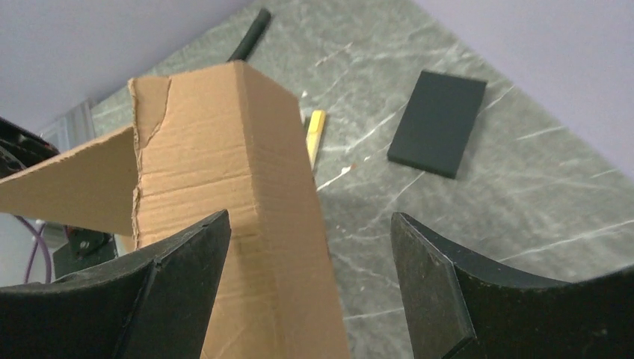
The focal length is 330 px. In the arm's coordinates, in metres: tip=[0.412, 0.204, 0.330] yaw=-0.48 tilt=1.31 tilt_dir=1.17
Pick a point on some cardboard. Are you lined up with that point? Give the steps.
Cardboard: pixel (208, 155)
Going straight down, the gripper lands at: (383, 289)
Offset right in the picture ≈ -0.053 m
Offset up in the picture ≈ 0.034 m
Picture right, in the arm's axes = (cos(yaw), sin(yaw)) = (cos(-0.48), sin(-0.48)) = (0.887, -0.462)
Picture up, in the arm's axes = (-sin(yaw), cos(yaw)) = (0.462, 0.887)
Move = offset right × picture right + offset up × picture up = -0.053 × (0.887, -0.462) + 0.034 × (0.462, 0.887) = (-0.031, 0.055) m
Target = tip + move = (0.412, 0.204) + (-0.031, 0.055) = (0.381, 0.259) m
Length of the move = √((-0.031)² + 0.055²) = 0.063 m
Lined up (within 0.02 m)? 0.063 ≥ 0.02, so no
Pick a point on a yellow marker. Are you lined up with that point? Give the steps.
Yellow marker: pixel (318, 117)
Going straight down, the gripper lands at: (383, 289)
Offset right in the picture ≈ -0.087 m
Offset up in the picture ≈ 0.274 m
Picture right, in the arm's axes = (cos(yaw), sin(yaw)) = (cos(-0.48), sin(-0.48)) = (0.887, -0.462)
Picture up, in the arm's axes = (-sin(yaw), cos(yaw)) = (0.462, 0.887)
Move = offset right × picture right + offset up × picture up = -0.087 × (0.887, -0.462) + 0.274 × (0.462, 0.887) = (0.049, 0.283) m
Target = tip + move = (0.412, 0.204) + (0.049, 0.283) = (0.461, 0.487) m
Length of the move = √(0.049² + 0.283²) = 0.287 m
Lined up (within 0.02 m)? 0.287 ≥ 0.02, so no
